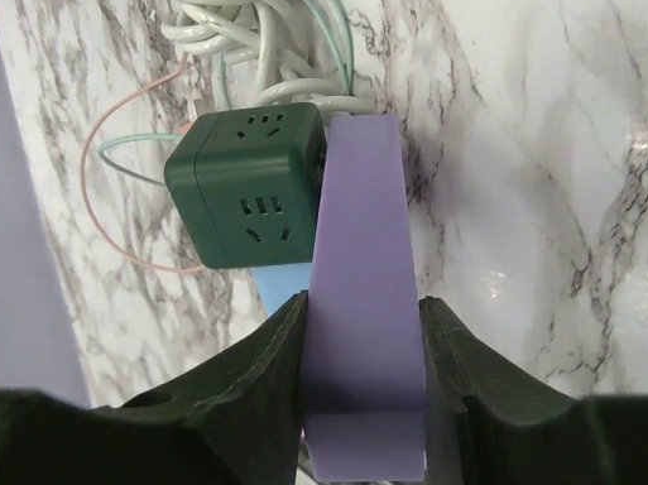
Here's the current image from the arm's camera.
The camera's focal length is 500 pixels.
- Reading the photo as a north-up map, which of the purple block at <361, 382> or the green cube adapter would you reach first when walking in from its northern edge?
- The green cube adapter
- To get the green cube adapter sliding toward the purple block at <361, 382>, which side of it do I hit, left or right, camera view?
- Left
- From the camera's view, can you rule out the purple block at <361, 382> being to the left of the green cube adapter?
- Yes
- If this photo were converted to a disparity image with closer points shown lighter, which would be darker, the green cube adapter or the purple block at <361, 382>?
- The green cube adapter
